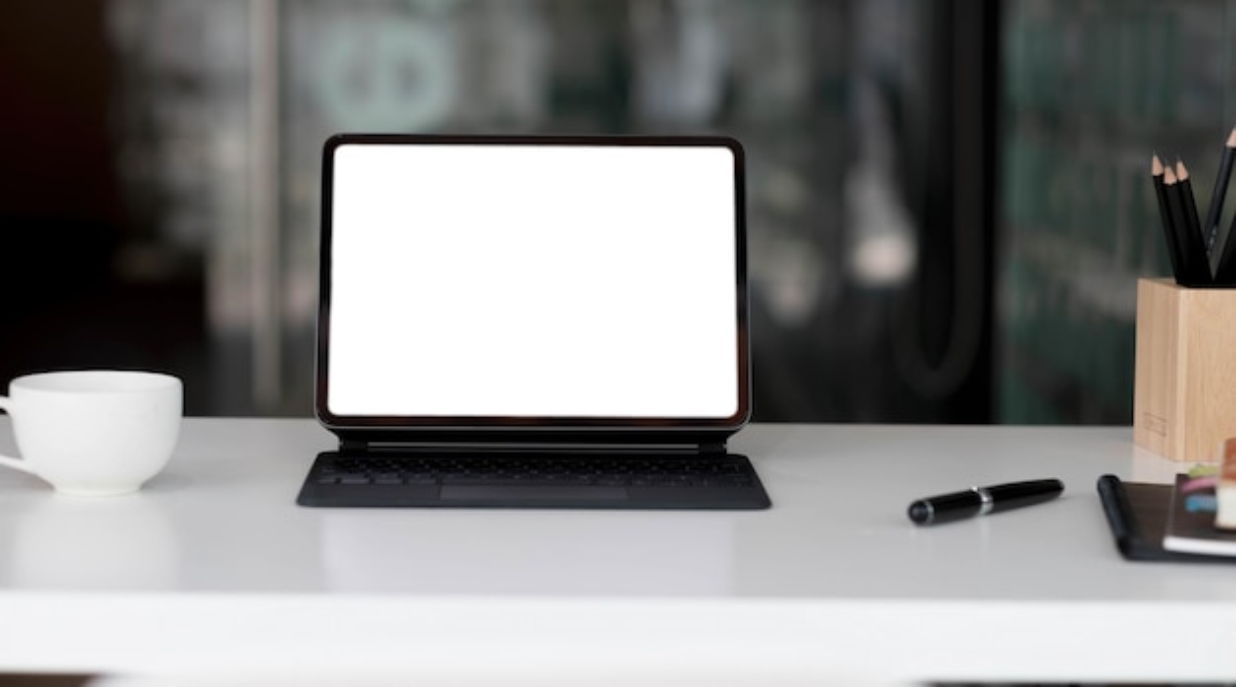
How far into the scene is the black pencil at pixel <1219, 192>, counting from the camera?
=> 167.8 centimetres
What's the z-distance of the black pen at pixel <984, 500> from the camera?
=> 151.4 centimetres
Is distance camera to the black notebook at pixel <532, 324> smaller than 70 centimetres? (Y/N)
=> N
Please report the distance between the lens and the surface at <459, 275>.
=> 164.1 centimetres
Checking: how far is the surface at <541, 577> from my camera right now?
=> 138.3 centimetres
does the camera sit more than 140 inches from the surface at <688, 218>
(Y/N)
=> N
